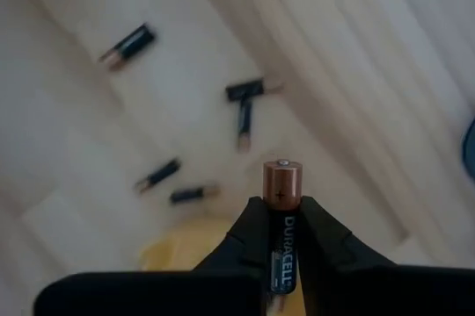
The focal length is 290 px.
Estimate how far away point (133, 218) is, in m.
0.254
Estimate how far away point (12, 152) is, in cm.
24.2
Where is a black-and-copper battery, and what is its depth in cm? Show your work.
Pixel: (126, 49)
Opposite edges: (106, 65), (150, 31)
Apparent size = sqrt((150 - 106)**2 + (65 - 31)**2) = 56 px
True size ~ 4.5 cm
Distance from the camera = focal length * true size / apparent size = 290 * 4.5 / 56 = 23.3 cm
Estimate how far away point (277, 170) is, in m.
0.096
